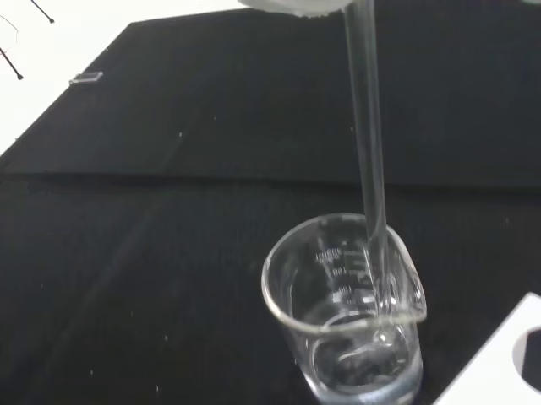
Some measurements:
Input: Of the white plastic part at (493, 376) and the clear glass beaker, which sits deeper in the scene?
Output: The clear glass beaker.
